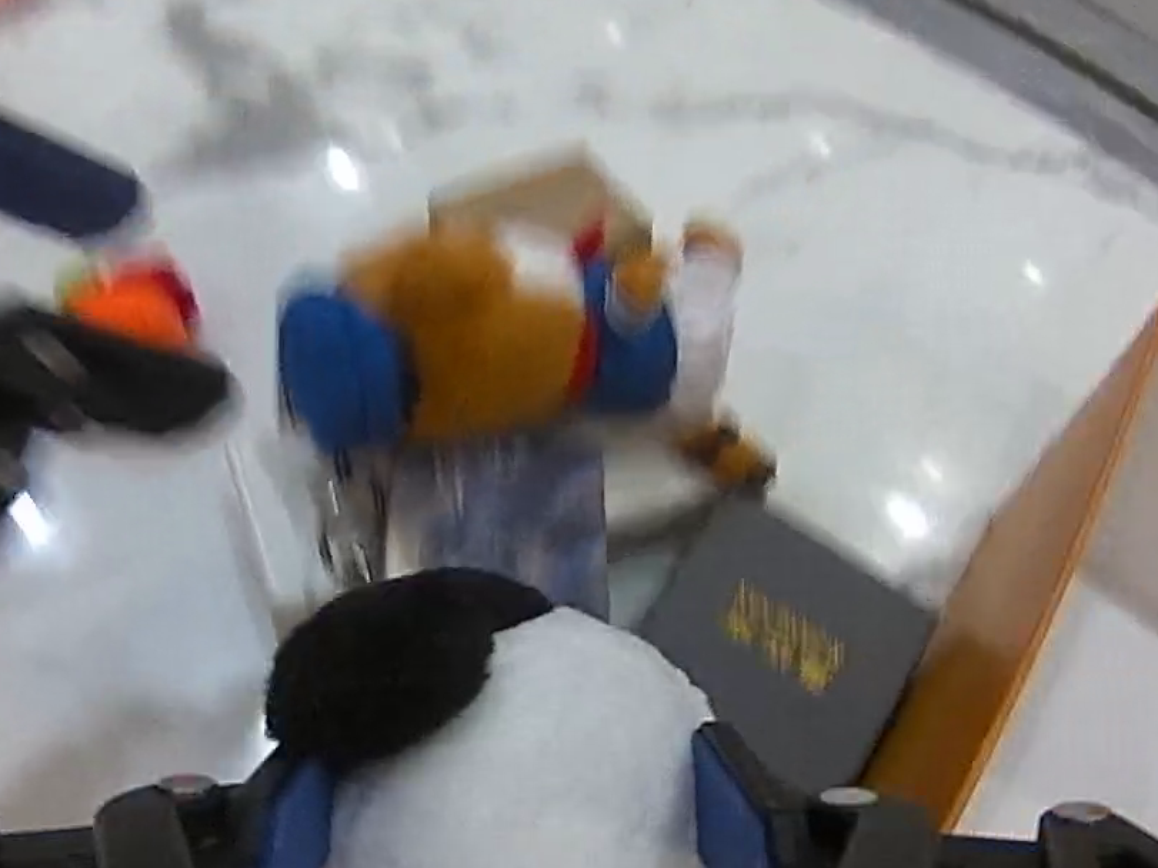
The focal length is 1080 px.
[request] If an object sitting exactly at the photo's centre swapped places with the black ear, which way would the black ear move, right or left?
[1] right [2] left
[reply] 1
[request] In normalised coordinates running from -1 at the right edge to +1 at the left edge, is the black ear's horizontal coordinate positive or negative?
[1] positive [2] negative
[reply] 1
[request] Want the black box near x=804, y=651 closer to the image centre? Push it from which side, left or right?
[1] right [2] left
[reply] 1
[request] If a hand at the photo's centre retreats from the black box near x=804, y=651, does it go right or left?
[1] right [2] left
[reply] 2
